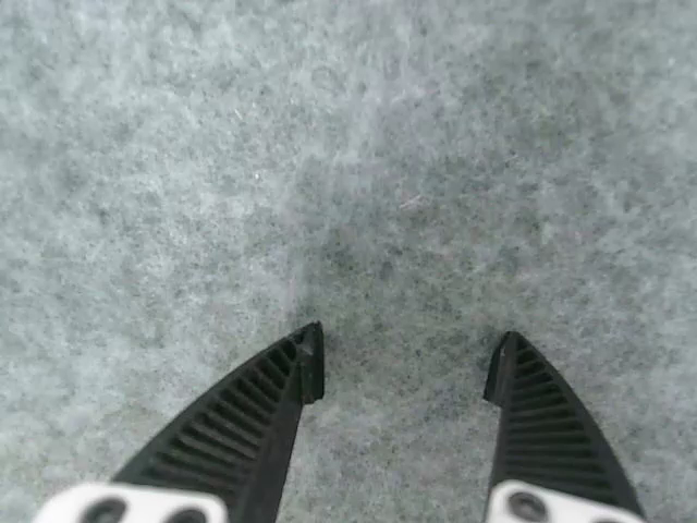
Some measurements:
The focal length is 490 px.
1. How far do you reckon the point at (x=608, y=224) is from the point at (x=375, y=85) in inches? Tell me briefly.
~2.5 inches
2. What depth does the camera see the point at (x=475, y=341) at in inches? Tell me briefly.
4.8 inches or so.
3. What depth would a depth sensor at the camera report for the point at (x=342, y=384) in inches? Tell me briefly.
Approximately 4.9 inches.
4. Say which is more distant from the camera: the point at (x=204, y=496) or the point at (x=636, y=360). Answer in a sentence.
The point at (x=636, y=360), it's more distant.
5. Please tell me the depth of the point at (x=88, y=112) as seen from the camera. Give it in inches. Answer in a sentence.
It's about 4.7 inches away.
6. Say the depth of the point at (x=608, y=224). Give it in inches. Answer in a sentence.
The point at (x=608, y=224) sits about 4.6 inches away.
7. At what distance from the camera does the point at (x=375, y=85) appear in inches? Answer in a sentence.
The point at (x=375, y=85) sits about 4.6 inches away.
